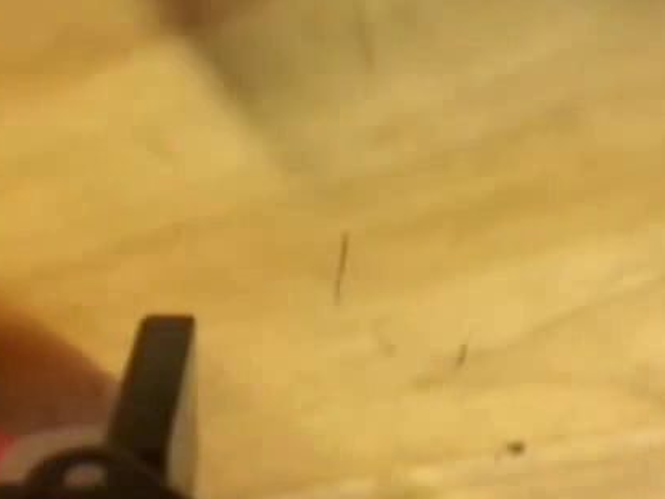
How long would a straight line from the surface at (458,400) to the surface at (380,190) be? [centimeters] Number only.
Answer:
8.1
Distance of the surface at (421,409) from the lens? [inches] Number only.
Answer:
10.7
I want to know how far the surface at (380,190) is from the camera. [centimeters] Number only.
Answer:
20.1
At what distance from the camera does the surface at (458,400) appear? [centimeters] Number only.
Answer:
26.7
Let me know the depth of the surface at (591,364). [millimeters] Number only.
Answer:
248
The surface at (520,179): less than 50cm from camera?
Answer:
yes
